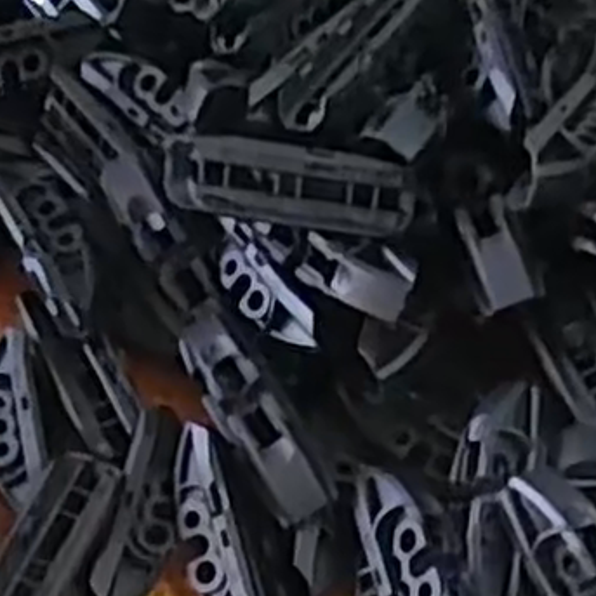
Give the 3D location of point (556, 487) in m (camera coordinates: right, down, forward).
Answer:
(0.071, 0.052, 0.333)

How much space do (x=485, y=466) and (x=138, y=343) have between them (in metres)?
0.131

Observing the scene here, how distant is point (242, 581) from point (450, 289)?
10.8 cm

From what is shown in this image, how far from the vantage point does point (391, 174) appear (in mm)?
361

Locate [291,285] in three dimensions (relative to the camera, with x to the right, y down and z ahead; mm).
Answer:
(-2, -3, 374)

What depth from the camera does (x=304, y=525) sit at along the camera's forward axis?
0.347m

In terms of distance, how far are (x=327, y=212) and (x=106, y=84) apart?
0.380ft

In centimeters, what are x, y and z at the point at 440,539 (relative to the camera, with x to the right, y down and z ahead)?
(4.0, 6.7, 33.8)

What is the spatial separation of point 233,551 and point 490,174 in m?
0.138

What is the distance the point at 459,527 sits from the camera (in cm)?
34.0

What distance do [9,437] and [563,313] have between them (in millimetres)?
170

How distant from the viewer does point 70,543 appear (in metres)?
0.343

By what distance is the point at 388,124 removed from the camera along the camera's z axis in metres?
0.370

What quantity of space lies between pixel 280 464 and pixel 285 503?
11mm

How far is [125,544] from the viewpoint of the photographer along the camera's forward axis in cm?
34.6

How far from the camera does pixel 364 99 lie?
385mm

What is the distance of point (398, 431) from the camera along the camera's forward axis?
1.239 ft

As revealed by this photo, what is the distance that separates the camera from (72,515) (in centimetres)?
35.0
